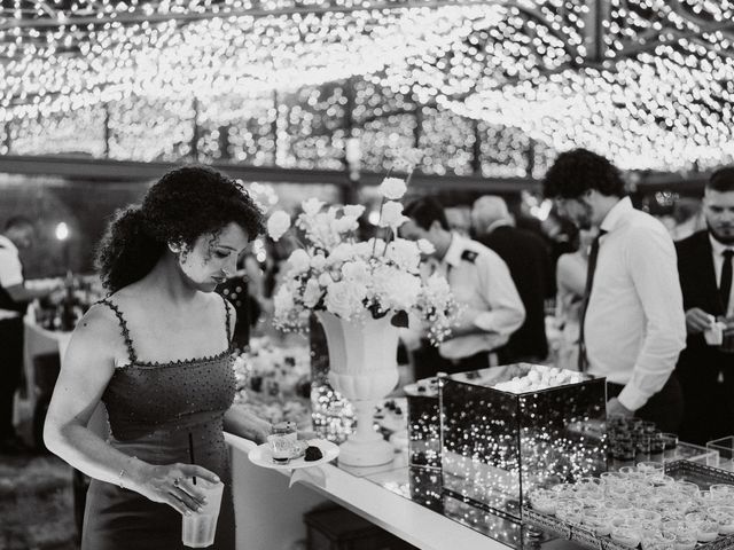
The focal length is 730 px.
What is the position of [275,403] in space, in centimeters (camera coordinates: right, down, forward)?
(-41, 58, 330)

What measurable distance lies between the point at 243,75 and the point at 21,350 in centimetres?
296

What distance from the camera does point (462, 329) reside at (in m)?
3.86

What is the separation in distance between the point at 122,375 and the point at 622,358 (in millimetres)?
1851

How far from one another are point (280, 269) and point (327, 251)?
18.4 ft

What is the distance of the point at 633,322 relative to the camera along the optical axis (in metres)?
2.72

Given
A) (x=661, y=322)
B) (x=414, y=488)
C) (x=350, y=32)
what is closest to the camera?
(x=414, y=488)

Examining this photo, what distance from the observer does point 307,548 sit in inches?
94.6

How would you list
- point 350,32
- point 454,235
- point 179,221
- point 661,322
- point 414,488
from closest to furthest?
point 179,221
point 414,488
point 661,322
point 454,235
point 350,32

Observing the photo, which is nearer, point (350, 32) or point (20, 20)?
point (20, 20)

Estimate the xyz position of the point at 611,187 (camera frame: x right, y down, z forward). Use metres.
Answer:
(0.94, -0.34, 2.79)

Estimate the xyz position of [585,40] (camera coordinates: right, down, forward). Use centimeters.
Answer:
(107, -115, 358)

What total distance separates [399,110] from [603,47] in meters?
8.74

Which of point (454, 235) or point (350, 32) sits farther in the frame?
point (350, 32)

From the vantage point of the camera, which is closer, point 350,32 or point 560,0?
point 560,0

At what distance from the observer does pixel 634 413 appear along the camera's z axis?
108 inches

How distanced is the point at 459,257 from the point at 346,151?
6.98 m

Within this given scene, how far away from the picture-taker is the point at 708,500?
5.56 ft

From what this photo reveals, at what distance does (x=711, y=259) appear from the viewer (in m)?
3.25

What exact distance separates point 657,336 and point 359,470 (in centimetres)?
113

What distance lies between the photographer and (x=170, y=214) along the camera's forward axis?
1801 mm

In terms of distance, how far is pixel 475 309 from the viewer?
12.9 feet

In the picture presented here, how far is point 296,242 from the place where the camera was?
100 inches
